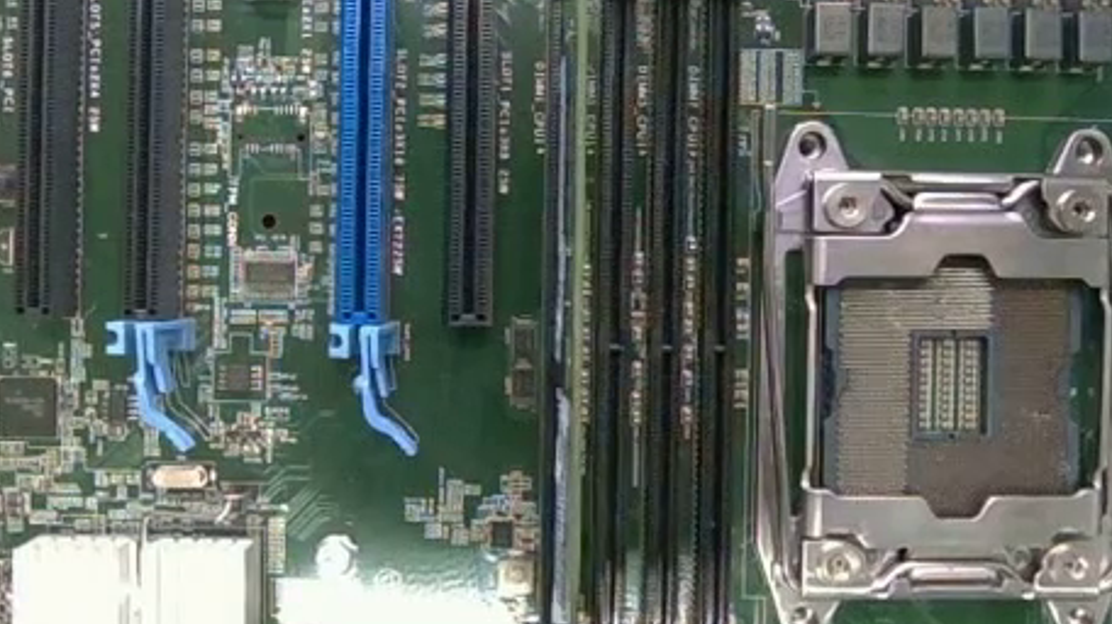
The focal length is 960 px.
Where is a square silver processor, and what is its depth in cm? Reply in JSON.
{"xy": [957, 340], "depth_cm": 18.9}
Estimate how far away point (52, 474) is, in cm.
18.9
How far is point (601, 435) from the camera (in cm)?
18.9
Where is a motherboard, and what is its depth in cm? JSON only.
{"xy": [403, 186], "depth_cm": 19.0}
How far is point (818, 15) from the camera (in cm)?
18.7
